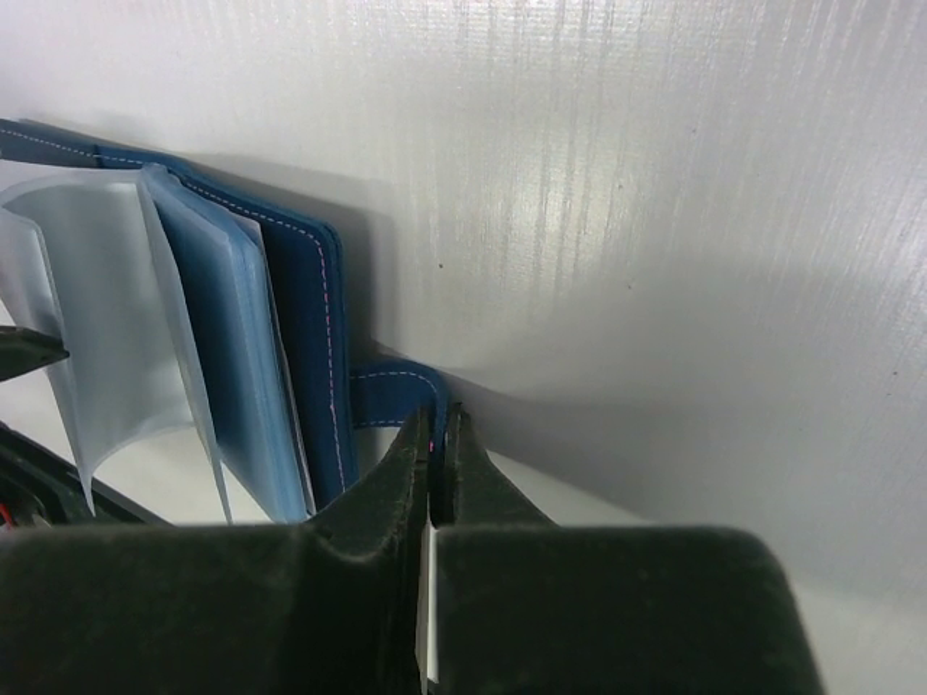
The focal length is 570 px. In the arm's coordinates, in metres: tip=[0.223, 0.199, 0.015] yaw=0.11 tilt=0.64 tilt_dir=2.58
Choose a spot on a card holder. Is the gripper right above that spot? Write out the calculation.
Card holder: pixel (89, 268)
Where the gripper would land: (450, 419)
Offset right in the picture ≈ -0.088 m
Offset up in the picture ≈ 0.039 m
Picture right, in the arm's axes = (cos(yaw), sin(yaw)) = (cos(0.11), sin(0.11)) = (0.994, 0.110)
Picture up, in the arm's axes = (-sin(yaw), cos(yaw)) = (-0.110, 0.994)
Move = offset right * picture right + offset up * picture up = -0.088 * (0.994, 0.110) + 0.039 * (-0.110, 0.994) = (-0.092, 0.029) m
New position = tip + move = (0.223, 0.199) + (-0.092, 0.029) = (0.131, 0.228) m
Distance to move = sqrt((-0.092)^2 + 0.029^2) = 0.096 m
Lined up (within 0.02 m)? 0.096 >= 0.02, so no
